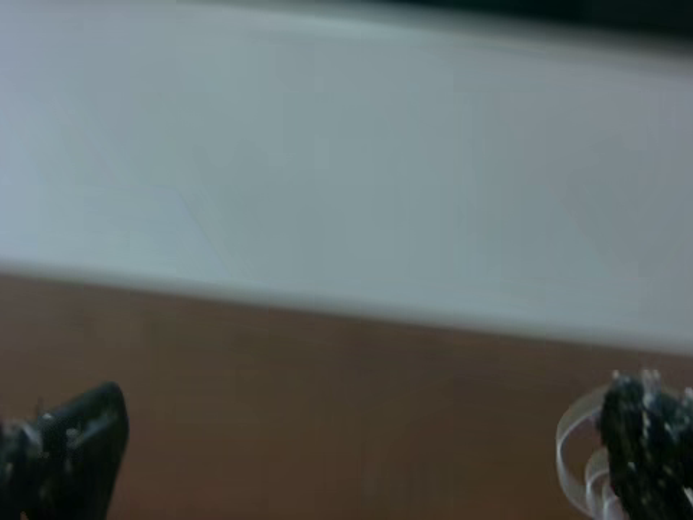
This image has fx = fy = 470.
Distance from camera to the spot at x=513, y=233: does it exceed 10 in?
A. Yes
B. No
A
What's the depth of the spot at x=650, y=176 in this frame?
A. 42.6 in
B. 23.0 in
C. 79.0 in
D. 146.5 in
B
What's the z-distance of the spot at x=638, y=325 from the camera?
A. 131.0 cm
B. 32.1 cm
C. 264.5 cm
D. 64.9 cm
D
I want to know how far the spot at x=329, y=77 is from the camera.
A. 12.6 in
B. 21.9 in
B
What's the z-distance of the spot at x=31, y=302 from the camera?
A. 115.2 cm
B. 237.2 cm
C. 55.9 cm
C
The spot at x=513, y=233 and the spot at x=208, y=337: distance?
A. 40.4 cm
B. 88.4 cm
A
